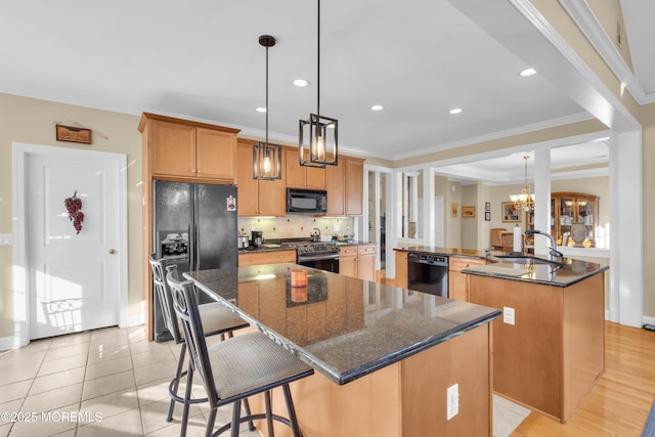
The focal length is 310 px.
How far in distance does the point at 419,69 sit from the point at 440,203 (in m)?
6.51

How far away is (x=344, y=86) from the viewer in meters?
3.16

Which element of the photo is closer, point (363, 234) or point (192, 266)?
point (192, 266)

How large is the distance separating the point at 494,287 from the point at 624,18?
2.83 meters

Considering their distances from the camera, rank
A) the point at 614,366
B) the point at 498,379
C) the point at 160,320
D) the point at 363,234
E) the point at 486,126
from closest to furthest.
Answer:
the point at 498,379
the point at 614,366
the point at 160,320
the point at 486,126
the point at 363,234

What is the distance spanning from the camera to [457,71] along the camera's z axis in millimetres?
2832

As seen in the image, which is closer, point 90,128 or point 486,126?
point 90,128

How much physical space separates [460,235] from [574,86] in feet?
24.6

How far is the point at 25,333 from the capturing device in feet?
10.4

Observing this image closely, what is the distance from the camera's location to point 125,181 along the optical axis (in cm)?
364

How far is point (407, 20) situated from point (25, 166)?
12.7 ft

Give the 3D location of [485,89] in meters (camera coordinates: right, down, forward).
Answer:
(1.63, -1.33, 3.23)

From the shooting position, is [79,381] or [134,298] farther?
[134,298]

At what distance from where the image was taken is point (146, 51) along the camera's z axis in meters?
2.50

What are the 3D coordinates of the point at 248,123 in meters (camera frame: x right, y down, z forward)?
(-1.10, -1.32, 4.35)

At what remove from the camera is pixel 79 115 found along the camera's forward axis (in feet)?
11.2

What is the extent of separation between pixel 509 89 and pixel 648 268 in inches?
102

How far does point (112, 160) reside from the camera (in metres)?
3.62

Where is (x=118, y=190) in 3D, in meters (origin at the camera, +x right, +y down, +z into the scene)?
(-2.43, -0.32, 3.65)

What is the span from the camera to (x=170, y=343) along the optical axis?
10.8ft

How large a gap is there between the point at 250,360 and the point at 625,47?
410 cm

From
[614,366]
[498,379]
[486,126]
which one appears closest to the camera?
[498,379]

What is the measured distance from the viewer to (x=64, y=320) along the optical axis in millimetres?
3436
